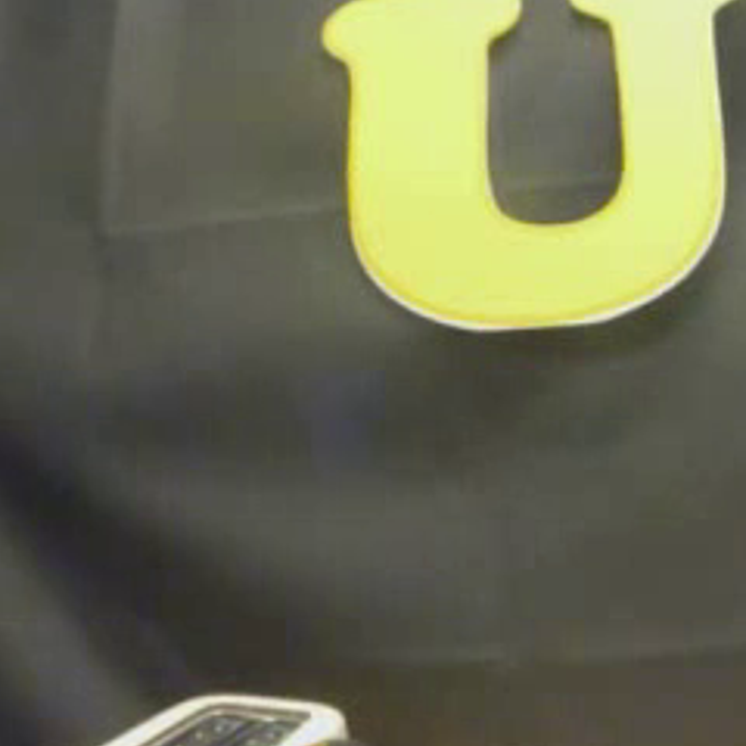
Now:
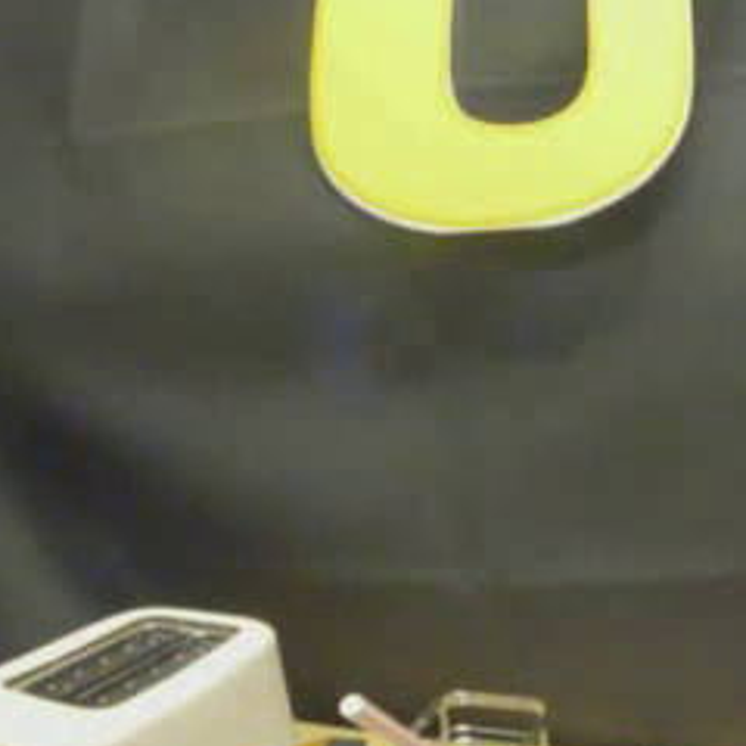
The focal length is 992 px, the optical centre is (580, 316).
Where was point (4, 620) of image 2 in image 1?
[50, 709]
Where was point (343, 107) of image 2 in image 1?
[382, 205]
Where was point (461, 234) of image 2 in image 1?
[504, 331]
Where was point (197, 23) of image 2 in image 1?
[226, 116]
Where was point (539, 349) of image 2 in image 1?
[581, 436]
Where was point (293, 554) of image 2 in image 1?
[341, 639]
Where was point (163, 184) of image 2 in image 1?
[200, 278]
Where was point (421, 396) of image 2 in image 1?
[467, 483]
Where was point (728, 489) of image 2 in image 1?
out of view
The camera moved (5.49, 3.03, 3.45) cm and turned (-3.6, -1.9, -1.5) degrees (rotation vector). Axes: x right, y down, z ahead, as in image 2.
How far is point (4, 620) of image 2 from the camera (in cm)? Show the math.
Same point in image 1: (50, 709)
Lens distortion: too large to triangulate
Depth ≈ 82.1 cm
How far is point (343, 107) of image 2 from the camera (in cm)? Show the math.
Same point in image 1: (382, 205)
Lens distortion: too large to triangulate
Depth ≈ 76.3 cm
